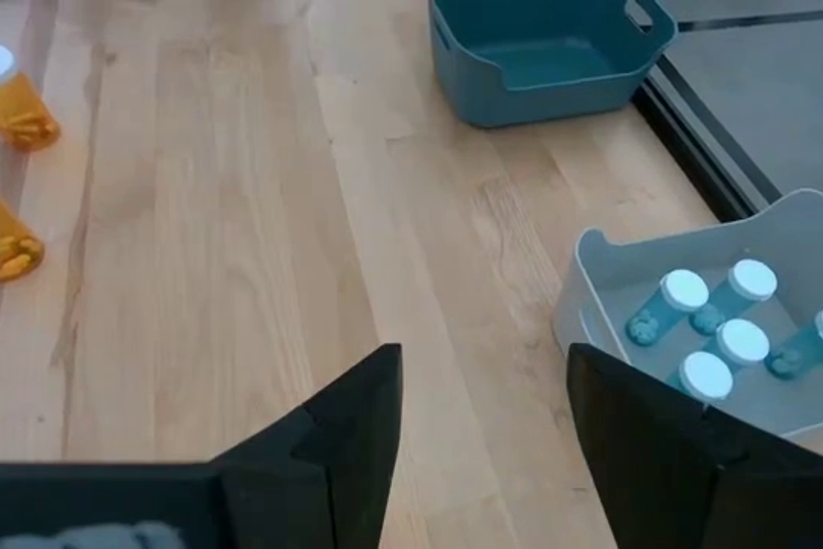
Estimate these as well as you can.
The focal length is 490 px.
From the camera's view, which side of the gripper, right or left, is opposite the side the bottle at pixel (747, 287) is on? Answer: Left
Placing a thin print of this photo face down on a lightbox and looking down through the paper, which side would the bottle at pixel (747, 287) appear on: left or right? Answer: Left
